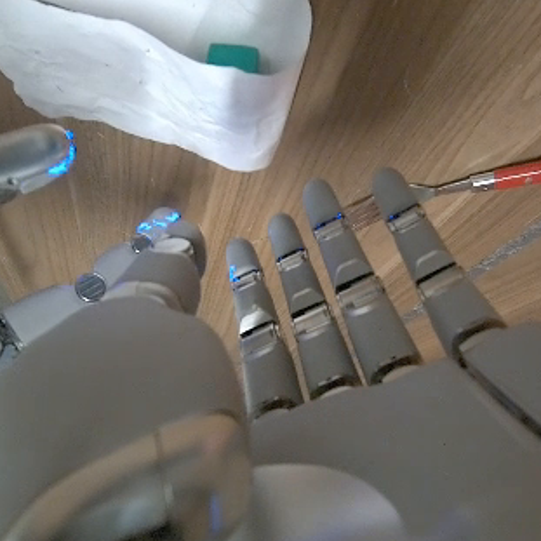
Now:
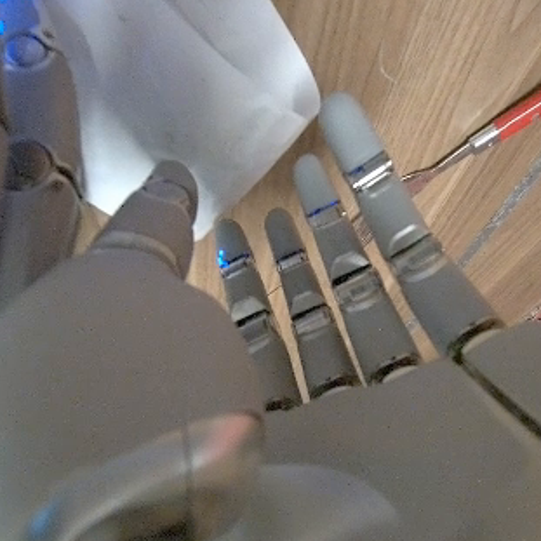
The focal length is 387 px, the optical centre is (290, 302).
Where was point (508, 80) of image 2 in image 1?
[515, 140]
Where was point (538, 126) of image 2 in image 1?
[538, 193]
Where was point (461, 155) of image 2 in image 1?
[462, 187]
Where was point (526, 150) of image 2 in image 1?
[524, 210]
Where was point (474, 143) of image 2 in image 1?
[473, 181]
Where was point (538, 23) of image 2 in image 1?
out of view
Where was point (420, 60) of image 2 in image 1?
[439, 90]
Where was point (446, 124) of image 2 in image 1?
[453, 154]
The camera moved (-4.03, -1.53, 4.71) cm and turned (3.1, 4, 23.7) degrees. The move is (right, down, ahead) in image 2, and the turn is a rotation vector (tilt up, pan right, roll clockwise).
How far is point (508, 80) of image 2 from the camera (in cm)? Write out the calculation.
Same point in image 1: (515, 140)
Lens distortion: small, but non-square pixels can throw off triangulation
Depth by eye ≈ 20.9 cm
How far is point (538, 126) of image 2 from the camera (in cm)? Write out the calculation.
Same point in image 1: (538, 193)
Lens distortion: small, but non-square pixels can throw off triangulation
Depth by eye ≈ 24.7 cm
